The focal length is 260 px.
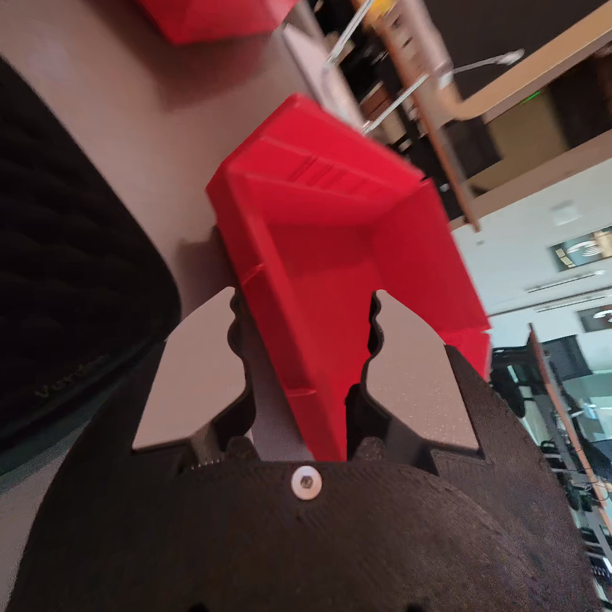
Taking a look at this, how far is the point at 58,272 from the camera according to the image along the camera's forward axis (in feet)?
0.343

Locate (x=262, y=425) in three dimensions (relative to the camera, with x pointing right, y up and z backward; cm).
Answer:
(-2.9, -7.9, -17.0)

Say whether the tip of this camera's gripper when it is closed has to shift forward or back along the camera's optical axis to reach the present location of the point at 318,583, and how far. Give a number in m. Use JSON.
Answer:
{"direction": "back", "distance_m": 0.106}

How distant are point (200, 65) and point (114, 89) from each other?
110mm

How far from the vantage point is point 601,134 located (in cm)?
419.3

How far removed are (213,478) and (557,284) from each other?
212.08 inches

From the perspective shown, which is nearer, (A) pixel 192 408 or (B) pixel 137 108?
(A) pixel 192 408

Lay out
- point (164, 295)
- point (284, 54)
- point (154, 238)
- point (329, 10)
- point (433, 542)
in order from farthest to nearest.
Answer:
point (329, 10) → point (284, 54) → point (154, 238) → point (164, 295) → point (433, 542)

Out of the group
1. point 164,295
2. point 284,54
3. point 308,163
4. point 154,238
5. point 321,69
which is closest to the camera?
point 164,295

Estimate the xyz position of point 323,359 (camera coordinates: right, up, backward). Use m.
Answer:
(0.015, -0.047, -0.227)

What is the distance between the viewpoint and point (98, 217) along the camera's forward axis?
121 mm

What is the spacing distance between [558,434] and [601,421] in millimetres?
3378

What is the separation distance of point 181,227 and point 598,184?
16.506 feet

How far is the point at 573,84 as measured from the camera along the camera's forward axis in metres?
4.355

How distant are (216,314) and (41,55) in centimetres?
18.6

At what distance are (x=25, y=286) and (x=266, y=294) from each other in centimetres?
9.9

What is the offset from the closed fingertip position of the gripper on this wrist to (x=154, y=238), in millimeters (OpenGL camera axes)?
(-92, 33, -12)

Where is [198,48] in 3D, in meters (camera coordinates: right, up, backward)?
(-0.102, 0.244, -0.243)

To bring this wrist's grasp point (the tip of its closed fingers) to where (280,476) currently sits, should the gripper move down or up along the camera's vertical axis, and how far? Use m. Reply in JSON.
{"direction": "down", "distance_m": 0.042}

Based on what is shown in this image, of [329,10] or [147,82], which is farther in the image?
[329,10]

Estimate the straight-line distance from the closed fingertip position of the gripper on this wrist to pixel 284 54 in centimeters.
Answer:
43.7

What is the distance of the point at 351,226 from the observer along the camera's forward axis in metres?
0.340

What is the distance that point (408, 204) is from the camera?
1.102 feet

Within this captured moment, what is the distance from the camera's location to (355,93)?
5.641ft

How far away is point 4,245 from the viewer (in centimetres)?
9.6

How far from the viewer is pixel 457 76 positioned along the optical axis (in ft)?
1.209

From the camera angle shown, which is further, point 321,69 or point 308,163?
point 321,69
